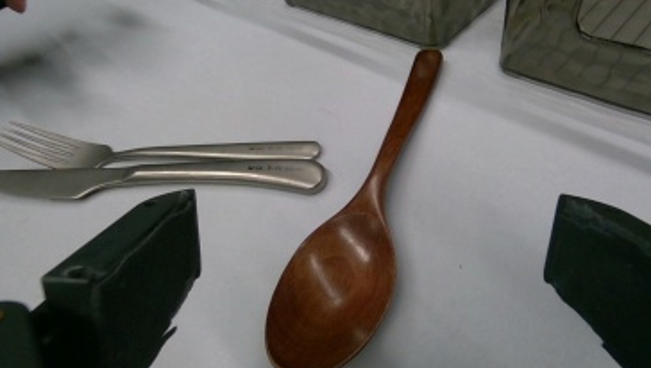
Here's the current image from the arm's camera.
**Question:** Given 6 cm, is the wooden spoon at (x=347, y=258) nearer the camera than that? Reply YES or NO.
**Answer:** NO

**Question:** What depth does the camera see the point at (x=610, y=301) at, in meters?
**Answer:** Estimated at 0.073 m.

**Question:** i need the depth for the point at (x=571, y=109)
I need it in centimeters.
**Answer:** Depth: 17.6 cm.

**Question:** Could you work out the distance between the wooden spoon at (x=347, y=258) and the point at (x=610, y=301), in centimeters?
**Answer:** That's roughly 8.7 cm.

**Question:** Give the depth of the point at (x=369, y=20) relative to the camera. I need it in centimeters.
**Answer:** Approximately 24.8 cm.

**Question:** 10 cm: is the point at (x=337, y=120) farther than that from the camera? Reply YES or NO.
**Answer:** YES

